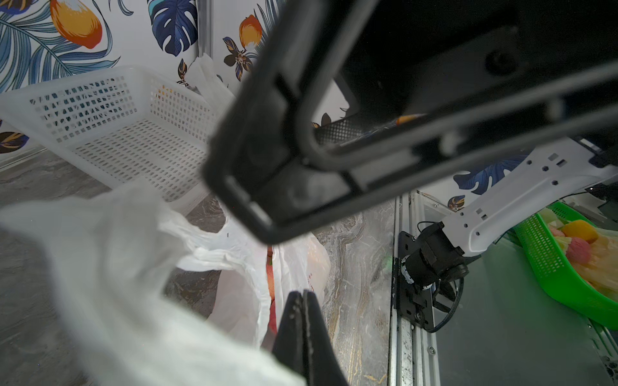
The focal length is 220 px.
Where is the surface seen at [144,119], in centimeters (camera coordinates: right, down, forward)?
(-39.6, -14.4, 53.4)

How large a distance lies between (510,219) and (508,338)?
0.325 m

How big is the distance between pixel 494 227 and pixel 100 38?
0.783 meters

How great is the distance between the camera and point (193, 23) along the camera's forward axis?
63.1cm

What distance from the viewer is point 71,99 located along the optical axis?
0.410m

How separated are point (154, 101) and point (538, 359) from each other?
100.4 centimetres

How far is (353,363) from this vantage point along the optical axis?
1.129 feet

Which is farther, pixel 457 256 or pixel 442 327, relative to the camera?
pixel 442 327

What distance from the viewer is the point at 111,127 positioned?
0.482 meters

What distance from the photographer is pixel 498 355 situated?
1.393 feet

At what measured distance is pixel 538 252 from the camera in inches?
23.93

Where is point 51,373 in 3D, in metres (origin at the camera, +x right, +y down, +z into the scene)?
(-0.285, 0.203, 0.244)

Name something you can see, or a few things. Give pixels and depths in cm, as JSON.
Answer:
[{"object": "white perforated basket", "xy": [110, 134], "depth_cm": 47.5}]

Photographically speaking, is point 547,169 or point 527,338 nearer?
point 547,169

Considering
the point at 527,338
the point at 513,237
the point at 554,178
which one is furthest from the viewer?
the point at 513,237

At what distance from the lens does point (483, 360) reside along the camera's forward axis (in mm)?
409

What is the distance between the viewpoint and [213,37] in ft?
2.218

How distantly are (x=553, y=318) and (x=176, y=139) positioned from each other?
39.64 inches
